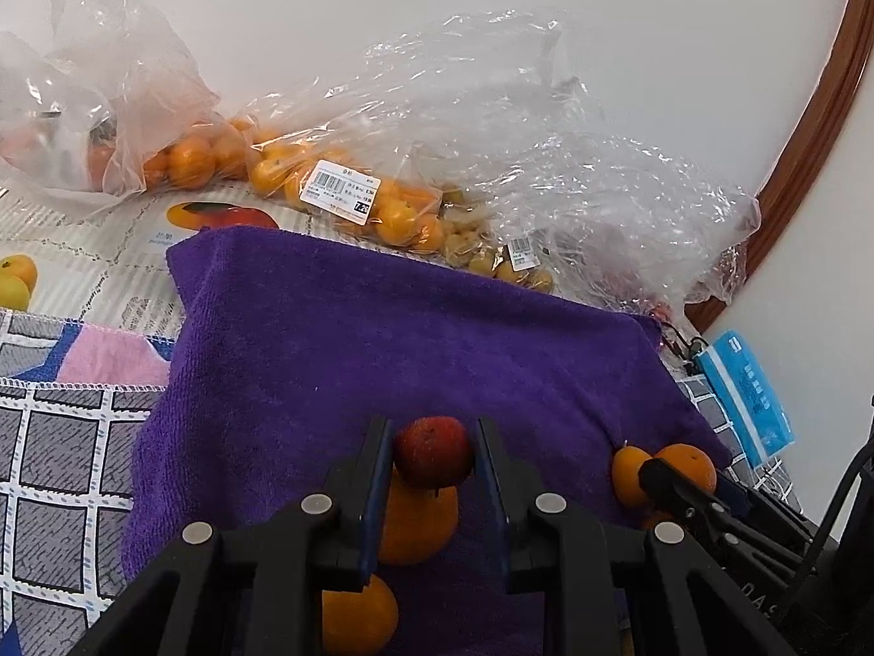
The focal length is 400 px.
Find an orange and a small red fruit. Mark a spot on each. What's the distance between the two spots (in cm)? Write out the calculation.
Orange: pixel (418, 522), depth: about 11.9 cm
Small red fruit: pixel (434, 450), depth: about 10.9 cm
Difference in the image plane: about 2.9 cm
Depth difference = 11.9 - 10.9 = 1.0 cm
Total distance = sqrt(difference in the image plane^2 + depth difference^2) = sqrt(2.9^2 + 1.0^2) = 3.1 cm
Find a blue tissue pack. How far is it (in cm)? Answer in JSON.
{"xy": [747, 394], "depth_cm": 32.7}
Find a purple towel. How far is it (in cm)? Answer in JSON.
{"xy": [413, 344], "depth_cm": 22.8}
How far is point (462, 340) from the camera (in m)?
0.249
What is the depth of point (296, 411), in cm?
16.2
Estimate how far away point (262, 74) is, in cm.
27.2
